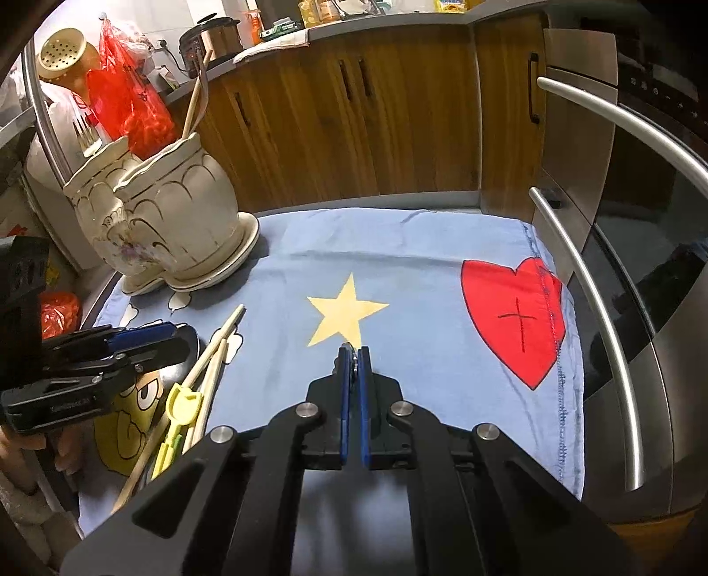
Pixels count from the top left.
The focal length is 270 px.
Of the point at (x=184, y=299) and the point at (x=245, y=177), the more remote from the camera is the point at (x=245, y=177).
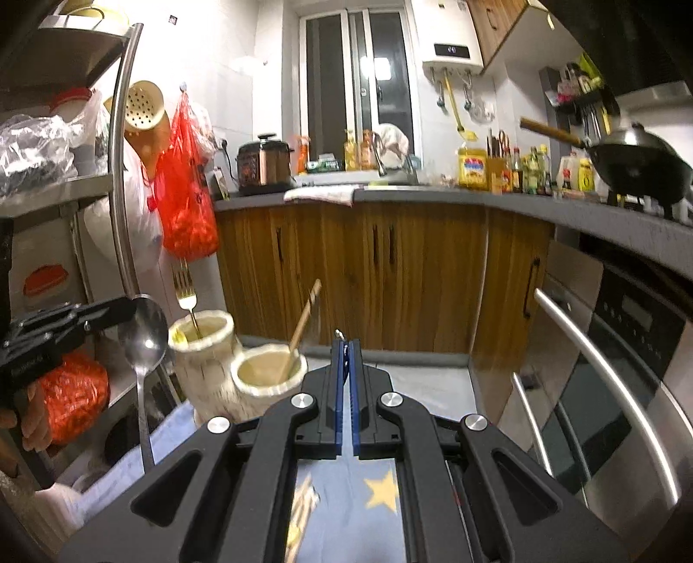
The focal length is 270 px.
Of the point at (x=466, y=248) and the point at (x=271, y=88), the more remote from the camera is the point at (x=271, y=88).
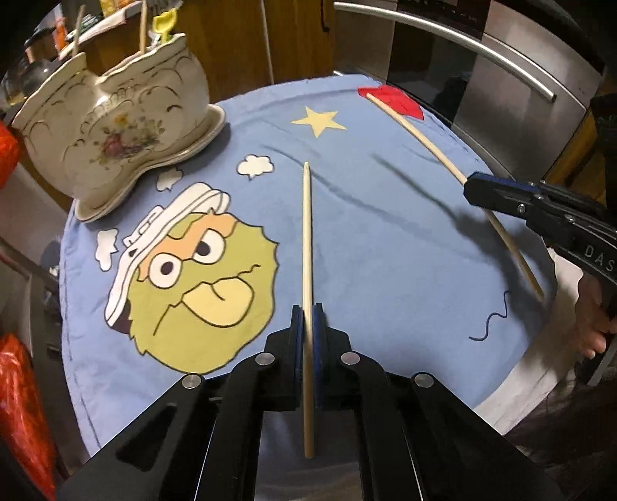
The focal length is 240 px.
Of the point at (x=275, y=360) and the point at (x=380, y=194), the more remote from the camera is the point at (x=380, y=194).
